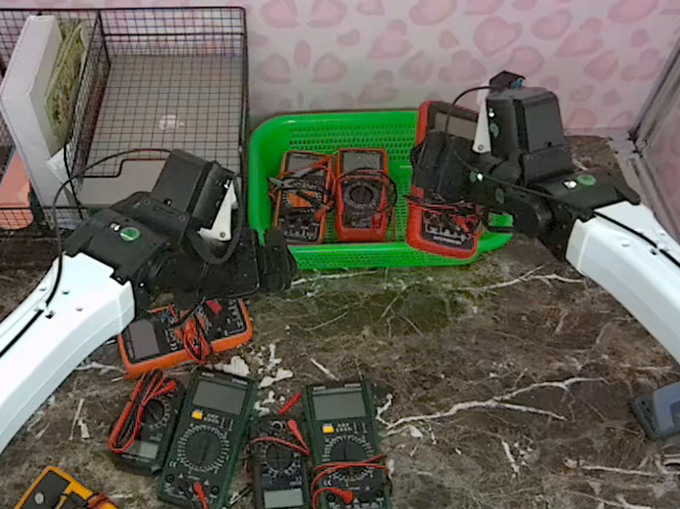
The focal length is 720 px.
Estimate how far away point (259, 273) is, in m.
0.71
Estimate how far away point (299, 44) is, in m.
1.13
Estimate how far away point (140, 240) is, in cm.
56.9
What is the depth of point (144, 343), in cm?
94.4
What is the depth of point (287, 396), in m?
0.93
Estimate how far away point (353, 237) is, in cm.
105.5
